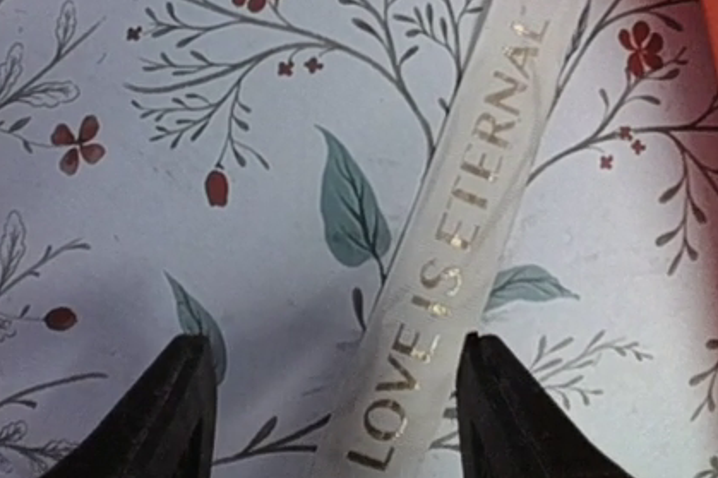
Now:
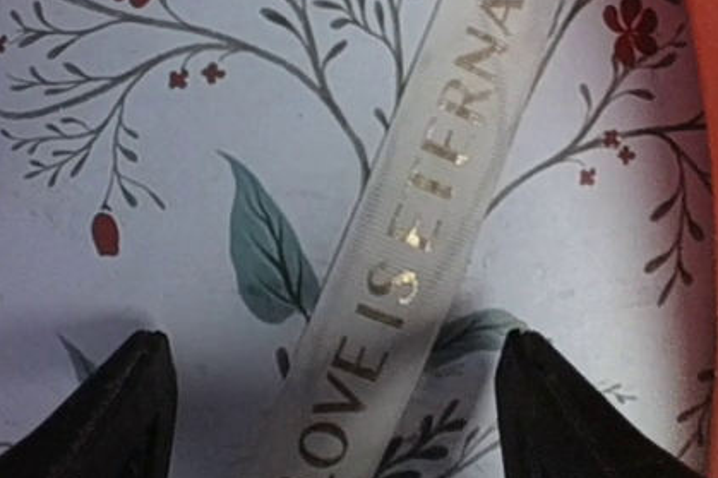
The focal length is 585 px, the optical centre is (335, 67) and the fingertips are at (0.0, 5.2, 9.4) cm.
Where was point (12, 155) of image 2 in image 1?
[140, 121]
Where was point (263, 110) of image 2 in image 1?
[352, 95]
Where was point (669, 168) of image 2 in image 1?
[674, 160]
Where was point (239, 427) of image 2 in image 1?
[316, 358]
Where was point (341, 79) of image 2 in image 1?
[413, 75]
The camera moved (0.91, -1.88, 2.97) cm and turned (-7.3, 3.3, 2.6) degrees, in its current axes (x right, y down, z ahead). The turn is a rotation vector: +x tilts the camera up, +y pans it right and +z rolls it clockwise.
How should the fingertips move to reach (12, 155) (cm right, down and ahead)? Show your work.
Same point in image 1: (140, 121)
Lens distortion: noticeable, but triangulation still works here
Corrected for the turn = (140, 121) rotated by (7.3, -3.3, -2.6) degrees = (104, 56)
Parallax in y = 56 − 155 = -99 px
Pixels from centre = 56 − 67 = -11 px
Depth = (focal length × move down − pixels from centre × move ahead) ÷ parallax = (585 × (-1.88) − (-11) × 2.97) ÷ (-99) = (-1099.8 − (-32.67)) ÷ (-99) = -1067.13 ÷ (-99) = 10.8 cm
Right of the camera ≈ -6.7 cm
Down from the camera ≈ 1.8 cm
Offset = (right, down, depth) − fingertips = (-6.7, 1.8, 10.8) − (0.0, 5.2, 9.4) = (-6.7, -3.4, 1.4) cm
Between the fingers? no
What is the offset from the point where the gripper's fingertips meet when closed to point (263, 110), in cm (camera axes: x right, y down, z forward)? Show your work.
Same point in image 1: (352, 95)
Lens distortion: small
Corrected for the turn = (352, 95) rotated by (7.3, -3.3, -2.6) degrees = (318, 20)
Parallax in y = 20 − 110 = -90 px
Pixels from centre = 20 − 67 = -47 px
Depth = (focal length × move down − pixels from centre × move ahead) ÷ parallax = (585 × (-1.88) − (-47) × 2.97) ÷ (-90) = (-1099.8 − (-139.59)) ÷ (-90) = -960.21 ÷ (-90) = 10.7 cm
Right of the camera = (x − centre x) × depth ÷ focal length = (263 − 335) × 10.7 ÷ 585 = -1.3 cm
Down from the camera = (y − centre y) × depth ÷ focal length = (110 − 67) × 10.7 ÷ 585 = 0.8 cm
Offset = (right, down, depth) − fingertips = (-1.3, 0.8, 10.7) − (0.0, 5.2, 9.4) = (-1.3, -4.4, 1.3) cm
Between the fingers? no
